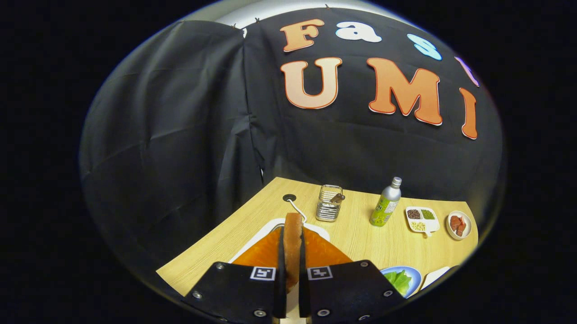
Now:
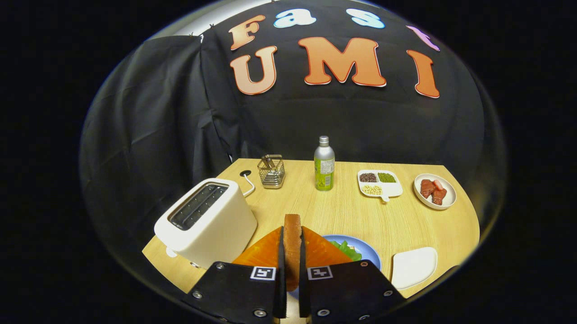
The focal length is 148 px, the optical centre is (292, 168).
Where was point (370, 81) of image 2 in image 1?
[429, 118]
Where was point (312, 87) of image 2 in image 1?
[374, 114]
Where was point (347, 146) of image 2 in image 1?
hidden
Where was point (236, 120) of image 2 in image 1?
[275, 132]
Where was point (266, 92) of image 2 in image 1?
[321, 109]
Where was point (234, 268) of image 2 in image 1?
on the gripper
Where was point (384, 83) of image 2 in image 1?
[440, 122]
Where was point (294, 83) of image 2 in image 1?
[355, 106]
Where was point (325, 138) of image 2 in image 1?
[399, 181]
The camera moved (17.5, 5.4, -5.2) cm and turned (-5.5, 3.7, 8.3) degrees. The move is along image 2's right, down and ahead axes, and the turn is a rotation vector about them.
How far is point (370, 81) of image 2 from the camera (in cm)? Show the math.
Same point in image 1: (429, 118)
Lens distortion: too large to triangulate
Estimated depth ≈ 43.9 cm
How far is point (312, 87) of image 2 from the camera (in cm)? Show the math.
Same point in image 1: (374, 114)
Lens distortion: too large to triangulate
Estimated depth ≈ 55.0 cm
